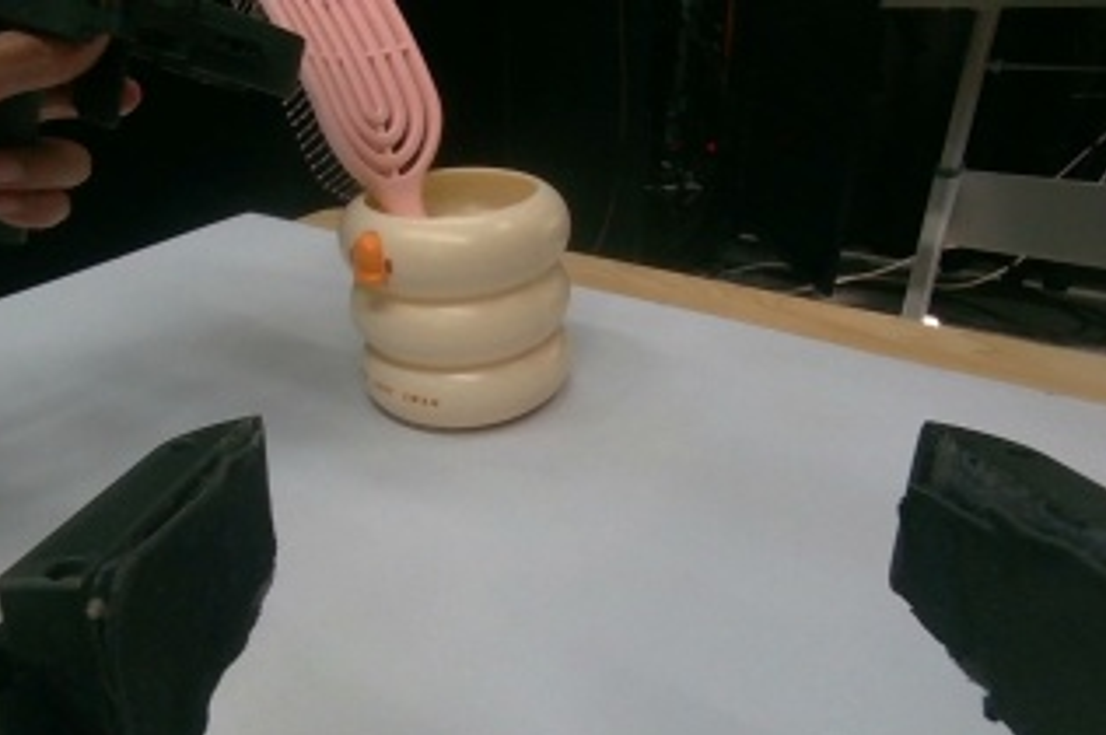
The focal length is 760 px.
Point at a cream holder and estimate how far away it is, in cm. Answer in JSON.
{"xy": [460, 271], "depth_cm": 30.5}
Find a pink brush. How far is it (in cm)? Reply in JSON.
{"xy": [365, 78], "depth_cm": 32.5}
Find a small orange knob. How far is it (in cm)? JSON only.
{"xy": [369, 260], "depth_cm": 30.7}
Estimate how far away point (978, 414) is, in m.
0.34
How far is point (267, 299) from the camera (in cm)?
50.2
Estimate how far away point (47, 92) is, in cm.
28.3
